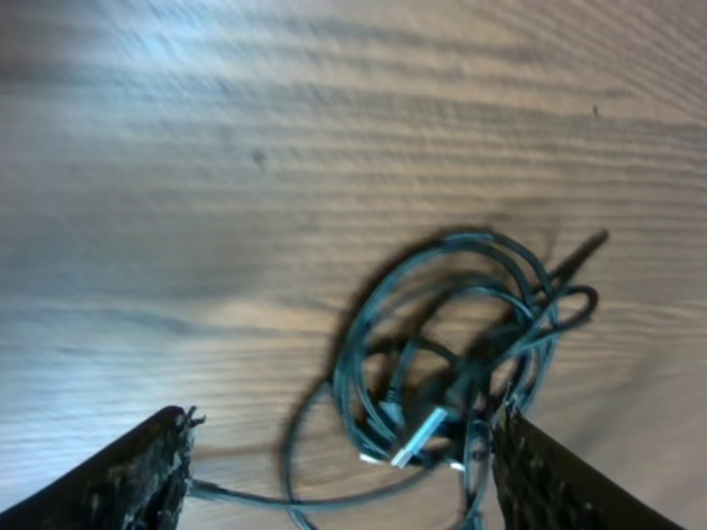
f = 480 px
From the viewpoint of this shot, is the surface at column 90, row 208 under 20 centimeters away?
yes
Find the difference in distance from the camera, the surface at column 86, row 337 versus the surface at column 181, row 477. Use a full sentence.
The extra depth of the surface at column 86, row 337 over the surface at column 181, row 477 is 6.3 centimeters.
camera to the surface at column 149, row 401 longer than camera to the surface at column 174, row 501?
yes
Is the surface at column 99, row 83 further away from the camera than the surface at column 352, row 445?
no
